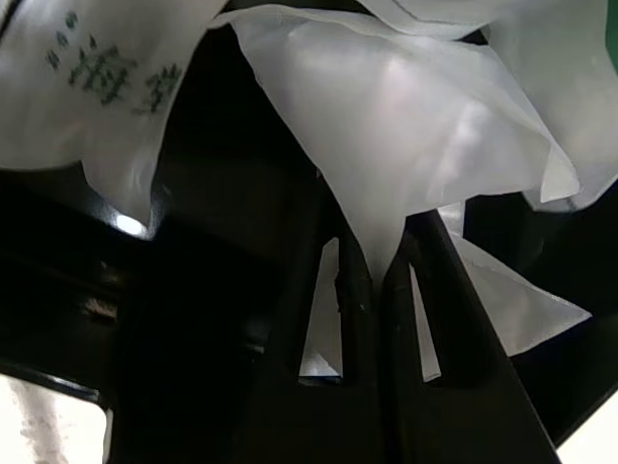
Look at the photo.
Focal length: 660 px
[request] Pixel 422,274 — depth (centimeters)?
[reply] 10.9 cm
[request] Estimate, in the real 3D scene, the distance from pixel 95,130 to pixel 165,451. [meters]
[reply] 0.061 m
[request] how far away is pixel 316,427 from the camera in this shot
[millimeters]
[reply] 78 mm
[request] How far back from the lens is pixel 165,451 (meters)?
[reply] 0.125 m
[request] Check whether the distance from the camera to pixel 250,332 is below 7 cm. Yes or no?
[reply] No
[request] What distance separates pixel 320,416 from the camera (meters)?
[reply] 0.080 m
